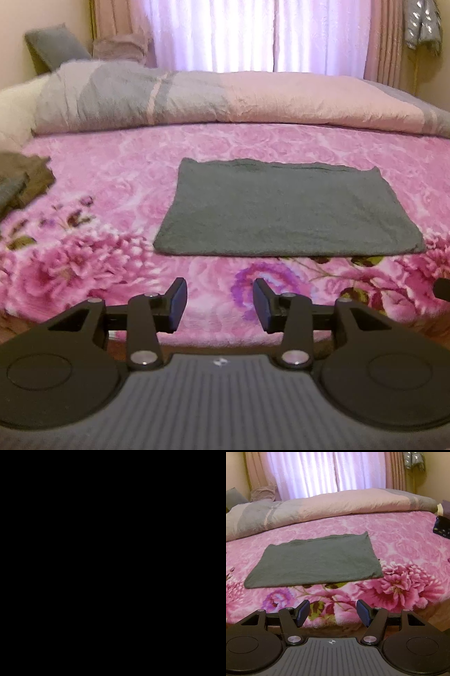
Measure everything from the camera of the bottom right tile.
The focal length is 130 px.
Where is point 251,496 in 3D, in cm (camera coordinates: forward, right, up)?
(150.2, -134.0, 109.5)

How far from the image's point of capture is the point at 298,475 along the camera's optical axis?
5.061 feet

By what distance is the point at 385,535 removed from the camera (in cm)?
55.6

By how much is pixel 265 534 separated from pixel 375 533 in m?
0.714

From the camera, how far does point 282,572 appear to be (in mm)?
395

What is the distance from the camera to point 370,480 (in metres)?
1.662

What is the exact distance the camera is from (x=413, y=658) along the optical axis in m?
0.037

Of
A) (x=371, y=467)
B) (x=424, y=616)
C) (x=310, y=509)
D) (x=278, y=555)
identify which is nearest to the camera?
(x=424, y=616)

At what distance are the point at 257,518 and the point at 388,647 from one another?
109.4 centimetres

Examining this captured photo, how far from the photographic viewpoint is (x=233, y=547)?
0.728 m

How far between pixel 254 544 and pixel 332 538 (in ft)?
1.707

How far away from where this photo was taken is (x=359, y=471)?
61.82 inches

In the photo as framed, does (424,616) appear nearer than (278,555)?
Yes

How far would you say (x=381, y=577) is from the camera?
1.147 feet

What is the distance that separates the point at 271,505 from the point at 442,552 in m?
1.299

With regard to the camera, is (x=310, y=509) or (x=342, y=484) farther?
(x=342, y=484)

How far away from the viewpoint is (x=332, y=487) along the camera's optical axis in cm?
172.4

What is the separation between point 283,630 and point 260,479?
2283 millimetres

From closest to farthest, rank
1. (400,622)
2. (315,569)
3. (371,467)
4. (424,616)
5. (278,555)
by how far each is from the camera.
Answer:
(400,622)
(424,616)
(315,569)
(278,555)
(371,467)

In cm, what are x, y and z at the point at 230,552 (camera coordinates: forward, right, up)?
(66.9, -74.8, 9.3)

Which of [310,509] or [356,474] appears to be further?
[356,474]

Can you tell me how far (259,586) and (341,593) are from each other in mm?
267

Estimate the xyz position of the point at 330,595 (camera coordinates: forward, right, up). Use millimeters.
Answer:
(320, -19, -80)
